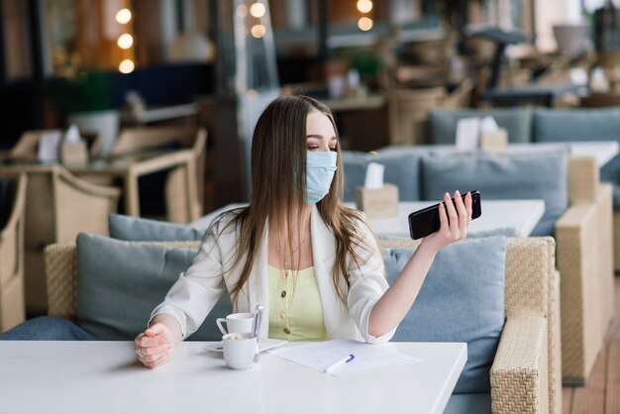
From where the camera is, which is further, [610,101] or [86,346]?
[610,101]

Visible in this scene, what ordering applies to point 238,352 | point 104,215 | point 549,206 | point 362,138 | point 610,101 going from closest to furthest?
point 238,352
point 549,206
point 104,215
point 610,101
point 362,138

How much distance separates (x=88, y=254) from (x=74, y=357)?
0.83m

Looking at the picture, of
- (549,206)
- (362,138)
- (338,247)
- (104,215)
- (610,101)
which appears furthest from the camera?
(362,138)

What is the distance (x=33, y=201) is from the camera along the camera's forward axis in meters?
4.87

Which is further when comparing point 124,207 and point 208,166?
point 208,166

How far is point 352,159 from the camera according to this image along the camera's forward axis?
436 cm

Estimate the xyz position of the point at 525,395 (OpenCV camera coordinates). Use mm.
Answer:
(460, 403, 2172)

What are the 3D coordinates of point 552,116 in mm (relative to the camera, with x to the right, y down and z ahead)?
(1424, -533, 5980)

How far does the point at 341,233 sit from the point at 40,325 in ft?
3.26

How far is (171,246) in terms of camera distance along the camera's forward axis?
2848mm

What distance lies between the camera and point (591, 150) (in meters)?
5.07

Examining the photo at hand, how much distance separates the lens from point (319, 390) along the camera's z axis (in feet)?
5.76

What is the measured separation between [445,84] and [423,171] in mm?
8451

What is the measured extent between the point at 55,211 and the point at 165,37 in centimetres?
916

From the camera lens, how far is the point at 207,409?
5.56 feet

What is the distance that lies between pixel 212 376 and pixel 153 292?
98 centimetres

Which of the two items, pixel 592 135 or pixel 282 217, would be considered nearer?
pixel 282 217

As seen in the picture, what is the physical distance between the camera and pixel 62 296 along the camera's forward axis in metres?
2.92

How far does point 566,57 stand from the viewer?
14.9 meters

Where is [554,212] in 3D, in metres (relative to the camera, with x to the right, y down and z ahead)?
(1.02, 0.02, 4.25)

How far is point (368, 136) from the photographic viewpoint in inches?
392

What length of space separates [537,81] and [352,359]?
10.9 m
